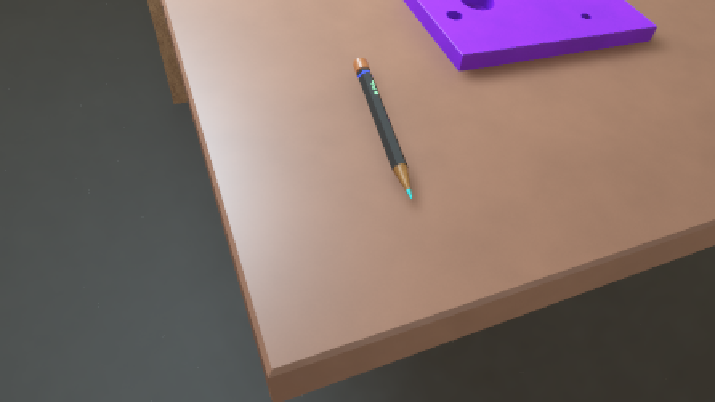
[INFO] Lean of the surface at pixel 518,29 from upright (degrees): 90 degrees
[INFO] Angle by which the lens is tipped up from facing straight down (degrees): 42 degrees
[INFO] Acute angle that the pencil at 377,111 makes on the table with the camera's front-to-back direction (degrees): 16 degrees
